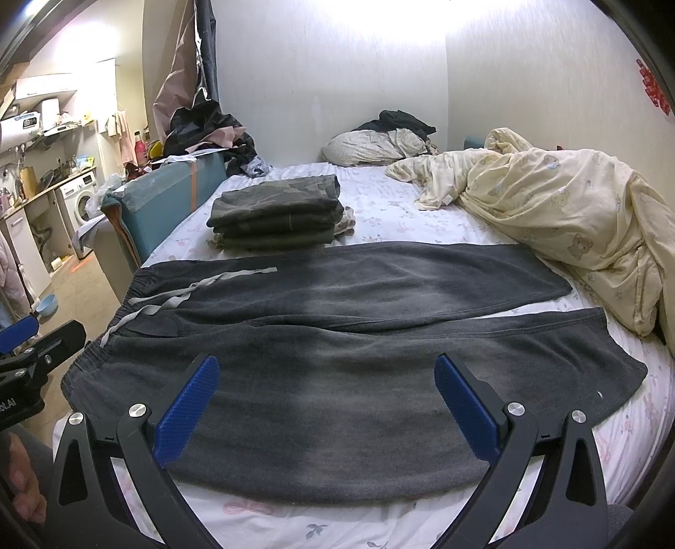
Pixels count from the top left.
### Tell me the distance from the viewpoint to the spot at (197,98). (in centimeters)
86.9

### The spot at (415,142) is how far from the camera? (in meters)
1.322

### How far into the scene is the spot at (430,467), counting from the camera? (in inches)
7.8

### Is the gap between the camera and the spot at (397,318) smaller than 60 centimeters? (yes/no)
Yes.

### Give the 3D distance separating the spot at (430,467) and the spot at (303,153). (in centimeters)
167.2

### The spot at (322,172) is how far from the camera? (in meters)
1.217

